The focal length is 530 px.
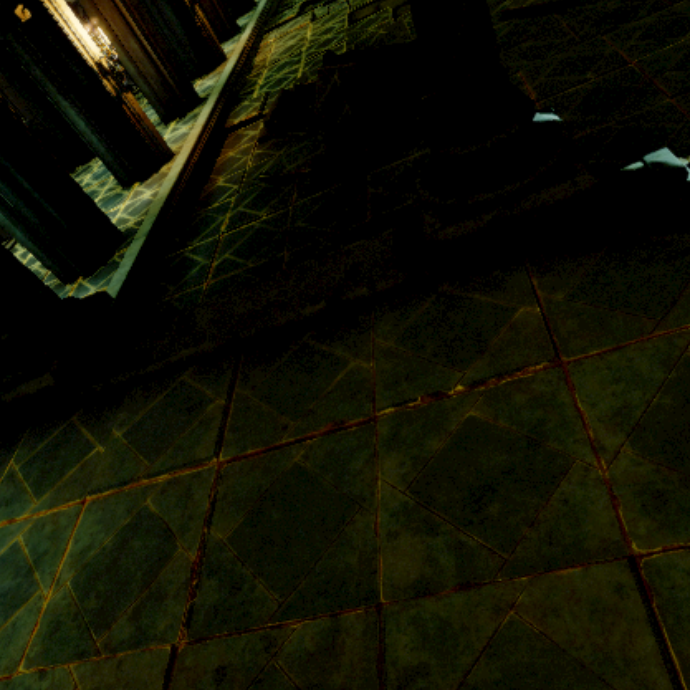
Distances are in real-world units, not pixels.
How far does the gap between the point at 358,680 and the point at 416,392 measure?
59.0 inches

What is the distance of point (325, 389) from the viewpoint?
11.5 feet

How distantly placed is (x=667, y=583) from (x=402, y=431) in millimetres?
1472

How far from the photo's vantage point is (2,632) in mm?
3300

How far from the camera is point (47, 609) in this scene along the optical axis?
326 cm

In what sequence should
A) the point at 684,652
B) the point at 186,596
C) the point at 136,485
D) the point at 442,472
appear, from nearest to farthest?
the point at 684,652 → the point at 442,472 → the point at 186,596 → the point at 136,485

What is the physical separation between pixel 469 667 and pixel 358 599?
2.07 ft

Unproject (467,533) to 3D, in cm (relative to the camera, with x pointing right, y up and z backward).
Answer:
(57, -88, -238)

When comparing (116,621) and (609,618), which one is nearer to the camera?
(609,618)

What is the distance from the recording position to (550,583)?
6.68 ft

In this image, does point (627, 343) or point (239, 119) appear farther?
point (239, 119)

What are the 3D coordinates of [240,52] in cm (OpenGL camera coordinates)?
(-262, 749, -1437)

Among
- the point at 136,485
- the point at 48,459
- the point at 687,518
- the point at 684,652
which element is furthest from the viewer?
the point at 48,459

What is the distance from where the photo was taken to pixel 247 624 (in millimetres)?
2611

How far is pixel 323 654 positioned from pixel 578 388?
5.82 feet

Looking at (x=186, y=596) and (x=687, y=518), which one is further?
(x=186, y=596)

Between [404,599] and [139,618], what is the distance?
1.55 m

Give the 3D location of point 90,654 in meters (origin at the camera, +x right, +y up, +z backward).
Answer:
(-1.36, -1.68, -2.89)

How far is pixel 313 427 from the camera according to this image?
3.31m

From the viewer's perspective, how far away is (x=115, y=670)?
2.71 meters

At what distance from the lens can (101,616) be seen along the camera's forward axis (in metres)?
3.04

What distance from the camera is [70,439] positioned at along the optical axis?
4462 millimetres

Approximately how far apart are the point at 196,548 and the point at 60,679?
2.95 ft
